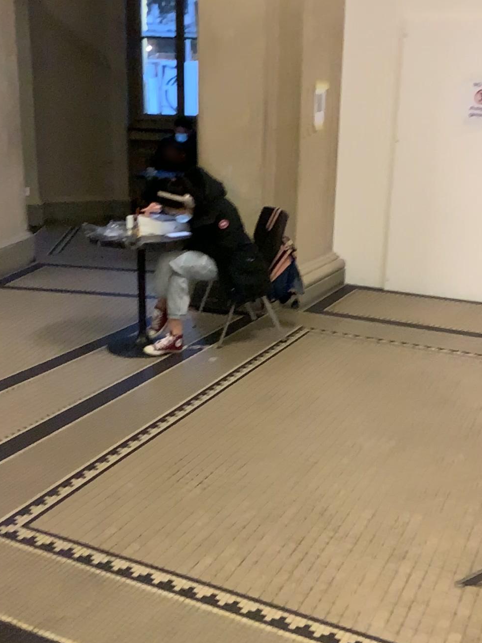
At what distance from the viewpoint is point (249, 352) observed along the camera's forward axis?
468cm

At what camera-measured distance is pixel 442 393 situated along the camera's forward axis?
415 cm

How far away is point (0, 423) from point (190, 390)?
0.96 metres

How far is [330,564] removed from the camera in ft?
8.70

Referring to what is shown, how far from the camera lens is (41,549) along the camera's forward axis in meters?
2.72

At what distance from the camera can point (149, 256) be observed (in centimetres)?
466

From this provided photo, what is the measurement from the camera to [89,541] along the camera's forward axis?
2760 millimetres

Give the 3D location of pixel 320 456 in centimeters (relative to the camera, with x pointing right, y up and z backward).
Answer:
(34, -59, -343)

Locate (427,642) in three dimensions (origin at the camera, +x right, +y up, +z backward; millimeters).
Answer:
(540, -928, -2271)

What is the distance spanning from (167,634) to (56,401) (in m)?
1.89

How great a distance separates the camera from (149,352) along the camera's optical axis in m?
4.56

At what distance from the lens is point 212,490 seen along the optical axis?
3.13 meters

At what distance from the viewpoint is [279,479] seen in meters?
3.23

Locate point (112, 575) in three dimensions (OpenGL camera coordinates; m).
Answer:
(-0.42, -0.82, -2.58)
